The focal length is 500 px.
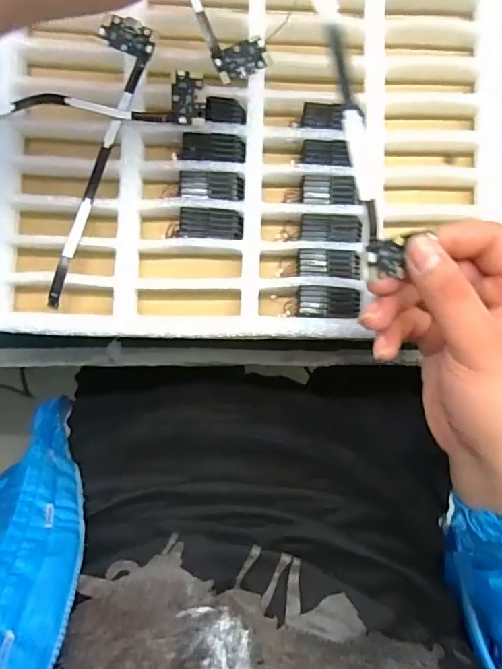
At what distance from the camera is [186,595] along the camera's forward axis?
258 mm

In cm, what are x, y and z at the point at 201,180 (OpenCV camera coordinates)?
(-3.1, -9.9, 32.1)

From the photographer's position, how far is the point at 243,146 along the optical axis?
322 mm

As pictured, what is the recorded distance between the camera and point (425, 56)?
345mm

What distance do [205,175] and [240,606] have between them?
250mm

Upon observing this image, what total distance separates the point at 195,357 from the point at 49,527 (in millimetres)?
166

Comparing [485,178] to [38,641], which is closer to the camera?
[38,641]

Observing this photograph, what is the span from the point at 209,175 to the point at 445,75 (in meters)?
0.18

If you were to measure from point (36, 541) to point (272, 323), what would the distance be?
0.17 m

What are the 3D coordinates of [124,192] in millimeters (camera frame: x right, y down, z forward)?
(-79, -90, 318)

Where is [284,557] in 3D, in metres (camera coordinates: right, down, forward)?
(0.019, 0.123, 0.278)

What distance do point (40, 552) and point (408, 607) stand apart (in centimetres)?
20.8

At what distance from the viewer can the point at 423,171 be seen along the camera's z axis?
0.35 meters

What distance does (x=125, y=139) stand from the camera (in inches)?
12.38

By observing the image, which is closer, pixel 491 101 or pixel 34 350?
pixel 491 101

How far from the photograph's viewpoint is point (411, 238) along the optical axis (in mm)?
233

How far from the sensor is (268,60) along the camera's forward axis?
326 mm

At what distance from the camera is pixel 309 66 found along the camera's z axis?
0.33 metres

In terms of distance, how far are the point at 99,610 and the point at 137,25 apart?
334 millimetres

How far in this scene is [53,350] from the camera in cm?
39.7

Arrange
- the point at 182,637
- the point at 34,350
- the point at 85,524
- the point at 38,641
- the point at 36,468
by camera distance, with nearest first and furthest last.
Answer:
the point at 38,641 < the point at 182,637 < the point at 85,524 < the point at 36,468 < the point at 34,350

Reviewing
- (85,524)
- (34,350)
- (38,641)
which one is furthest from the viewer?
(34,350)

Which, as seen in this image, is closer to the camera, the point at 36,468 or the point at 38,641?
the point at 38,641
